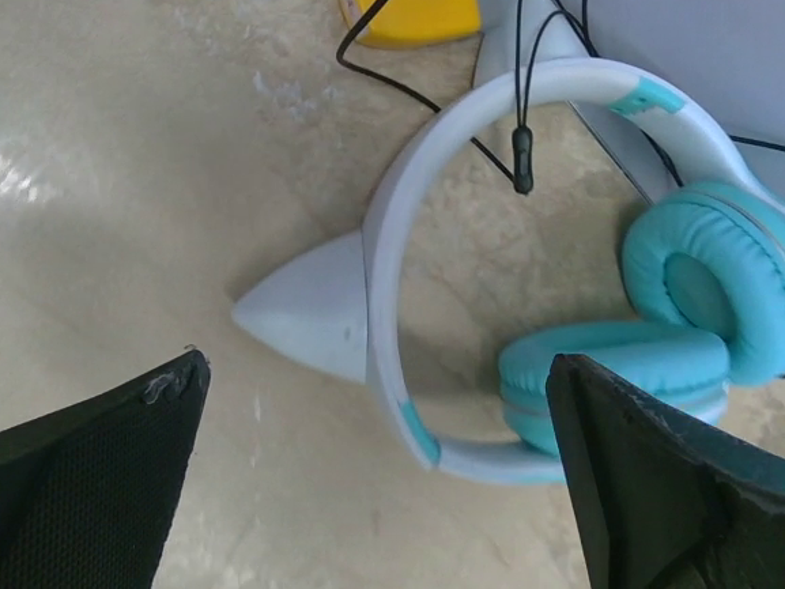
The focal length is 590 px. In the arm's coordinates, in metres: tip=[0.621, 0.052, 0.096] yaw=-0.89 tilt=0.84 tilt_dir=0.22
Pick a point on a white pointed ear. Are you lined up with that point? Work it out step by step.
White pointed ear: at (302, 310)
Spot straight below the gripper: (332, 331)
Offset right in the picture ≈ -0.008 m
Offset up in the picture ≈ 0.006 m
Picture right, in the arm's axes = (cos(yaw), sin(yaw)) = (cos(-0.89), sin(-0.89)) = (0.629, -0.777)
Picture up, in the arm's axes = (-sin(yaw), cos(yaw)) = (0.777, 0.629)
Move = offset right × picture right + offset up × picture up = -0.008 × (0.629, -0.777) + 0.006 × (0.777, 0.629) = (0.000, 0.010) m
New position = tip + move = (0.621, 0.052) + (0.000, 0.010) = (0.621, 0.062) m
Distance to move = √(0.000² + 0.010²) = 0.010 m
Lined up (within 0.02 m)? 0.010 < 0.02, so yes
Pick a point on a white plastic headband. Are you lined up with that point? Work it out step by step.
White plastic headband: at (602, 82)
Spot straight below the gripper: (332, 331)
Offset right in the picture ≈ 0.102 m
Offset up in the picture ≈ 0.087 m
Picture right, in the arm's axes = (cos(yaw), sin(yaw)) = (cos(-0.89), sin(-0.89)) = (0.629, -0.777)
Picture up, in the arm's axes = (-sin(yaw), cos(yaw)) = (0.777, 0.629)
Move = offset right × picture right + offset up × picture up = 0.102 × (0.629, -0.777) + 0.087 × (0.777, 0.629) = (0.132, -0.025) m
New position = tip + move = (0.621, 0.052) + (0.132, -0.025) = (0.753, 0.027) m
Distance to move = √(0.132² + (-0.025)²) = 0.134 m
Lined up (within 0.02 m)? 0.134 ≥ 0.02, so no
